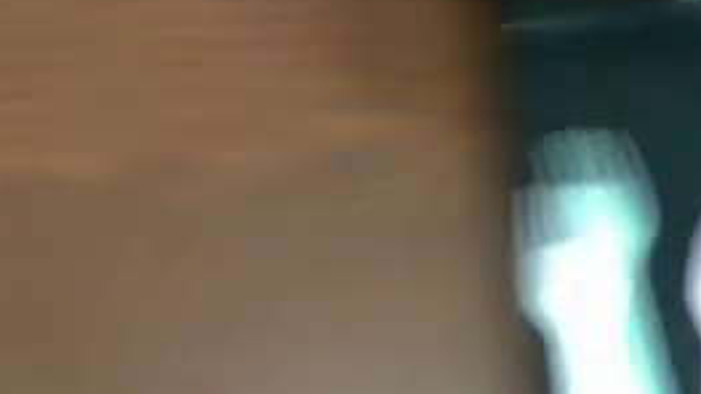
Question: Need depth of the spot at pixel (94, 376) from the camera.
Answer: 35.8 centimeters.

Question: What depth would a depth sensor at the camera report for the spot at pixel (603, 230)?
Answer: 33.9 centimeters.

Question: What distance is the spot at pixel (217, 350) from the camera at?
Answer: 35.3 centimeters.

